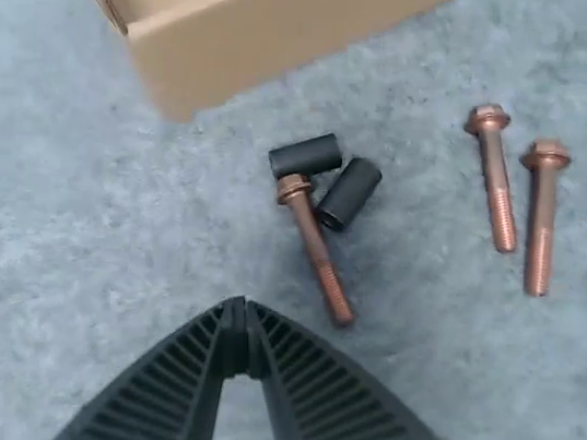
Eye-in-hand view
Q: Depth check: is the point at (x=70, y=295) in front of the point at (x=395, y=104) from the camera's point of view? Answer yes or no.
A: yes
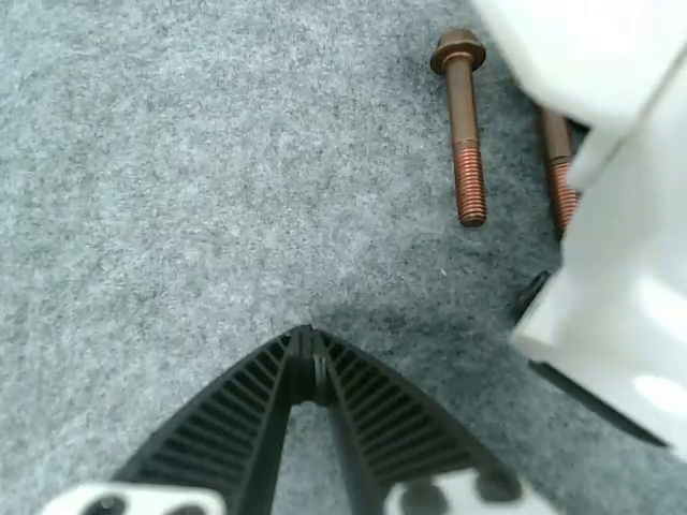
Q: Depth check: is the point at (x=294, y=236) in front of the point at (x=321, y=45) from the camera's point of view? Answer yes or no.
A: yes
